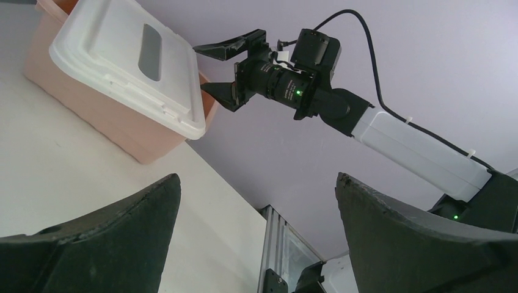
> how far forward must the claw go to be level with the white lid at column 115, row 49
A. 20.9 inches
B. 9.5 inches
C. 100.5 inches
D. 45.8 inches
B.
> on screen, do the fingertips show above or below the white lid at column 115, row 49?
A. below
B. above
A.
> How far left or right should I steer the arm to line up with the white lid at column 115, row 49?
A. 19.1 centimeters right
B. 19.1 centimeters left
B.
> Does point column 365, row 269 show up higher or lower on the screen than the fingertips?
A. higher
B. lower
B.
